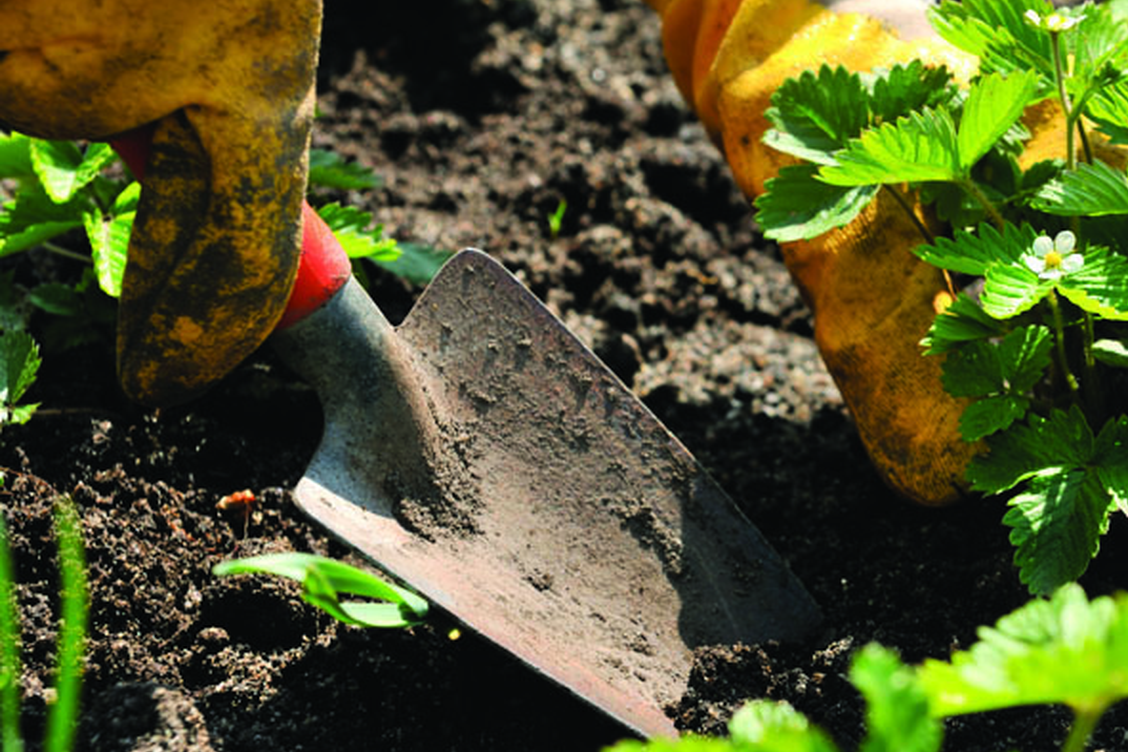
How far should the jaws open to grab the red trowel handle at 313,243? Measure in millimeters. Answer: 29 millimeters.
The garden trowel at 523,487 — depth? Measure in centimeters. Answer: 51.2 centimeters.
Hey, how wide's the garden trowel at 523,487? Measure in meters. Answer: 0.069 meters.
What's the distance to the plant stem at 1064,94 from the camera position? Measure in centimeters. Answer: 46.3 centimeters.
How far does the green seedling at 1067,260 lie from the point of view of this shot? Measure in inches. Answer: 17.8 inches.
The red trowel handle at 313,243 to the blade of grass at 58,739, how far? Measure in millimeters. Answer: 150 millimeters.
